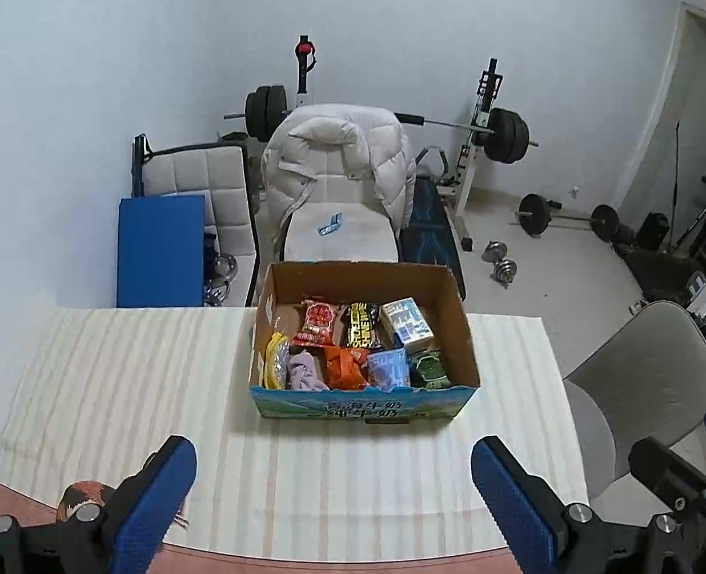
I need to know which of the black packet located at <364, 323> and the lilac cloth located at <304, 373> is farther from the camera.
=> black packet
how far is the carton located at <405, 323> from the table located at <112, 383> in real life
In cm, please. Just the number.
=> 57.6
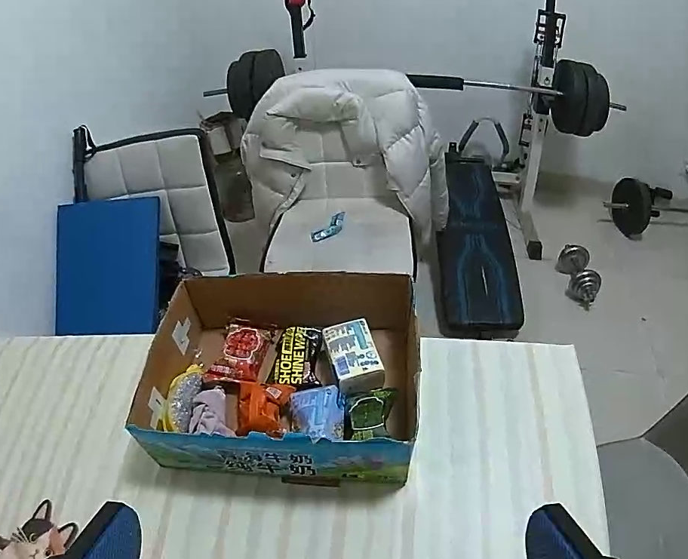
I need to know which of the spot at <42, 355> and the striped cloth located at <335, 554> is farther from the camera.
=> spot at <42, 355>
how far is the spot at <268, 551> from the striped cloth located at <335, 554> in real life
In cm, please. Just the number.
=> 8.4
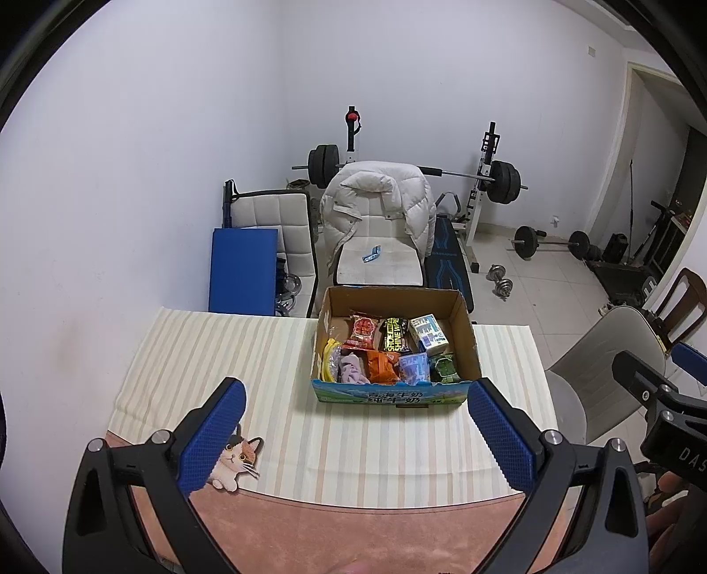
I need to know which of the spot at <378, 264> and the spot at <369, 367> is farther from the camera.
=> spot at <378, 264>
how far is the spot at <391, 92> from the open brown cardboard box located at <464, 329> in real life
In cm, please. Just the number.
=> 199.5
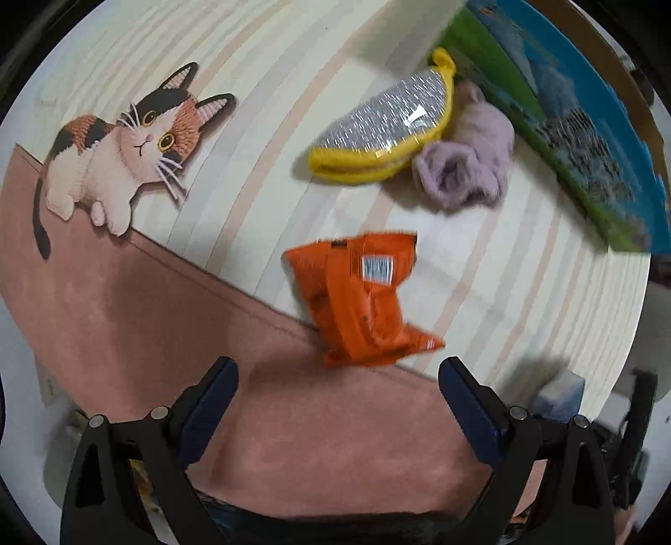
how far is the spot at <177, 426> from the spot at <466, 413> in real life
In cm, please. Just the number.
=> 9.9
